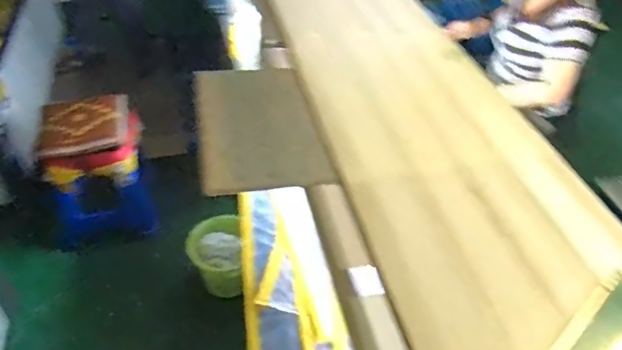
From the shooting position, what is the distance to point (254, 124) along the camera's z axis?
963 mm

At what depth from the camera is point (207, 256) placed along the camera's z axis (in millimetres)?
1678

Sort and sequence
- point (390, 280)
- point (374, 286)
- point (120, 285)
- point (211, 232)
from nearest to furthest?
1. point (390, 280)
2. point (374, 286)
3. point (211, 232)
4. point (120, 285)

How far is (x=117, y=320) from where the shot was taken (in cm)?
197.6

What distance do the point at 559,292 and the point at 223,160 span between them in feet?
1.859

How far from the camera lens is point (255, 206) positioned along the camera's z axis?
119.8 centimetres

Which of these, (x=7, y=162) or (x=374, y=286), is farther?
(x=7, y=162)

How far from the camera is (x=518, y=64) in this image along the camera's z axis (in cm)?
164.9

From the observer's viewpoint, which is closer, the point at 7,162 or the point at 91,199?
the point at 7,162

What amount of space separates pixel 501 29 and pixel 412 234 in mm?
1339

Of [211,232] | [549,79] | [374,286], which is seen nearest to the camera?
[374,286]

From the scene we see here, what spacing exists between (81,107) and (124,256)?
66.0 cm

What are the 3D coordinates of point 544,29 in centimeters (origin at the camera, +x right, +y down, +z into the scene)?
(73.4, -45.9, 156.0)

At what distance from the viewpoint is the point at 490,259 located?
1.778 feet

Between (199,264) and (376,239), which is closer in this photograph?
(376,239)

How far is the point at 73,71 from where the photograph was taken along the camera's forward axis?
2.568 metres

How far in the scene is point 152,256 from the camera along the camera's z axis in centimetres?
209.4

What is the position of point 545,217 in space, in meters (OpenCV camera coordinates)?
(0.288, 0.052, 0.610)

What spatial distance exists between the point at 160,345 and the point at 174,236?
445 millimetres

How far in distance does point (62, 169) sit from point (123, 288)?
0.596m

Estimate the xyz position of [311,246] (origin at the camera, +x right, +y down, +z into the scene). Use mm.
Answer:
(1, 155, 1069)

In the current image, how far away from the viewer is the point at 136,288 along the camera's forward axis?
2041 millimetres

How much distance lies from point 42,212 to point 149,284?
503mm
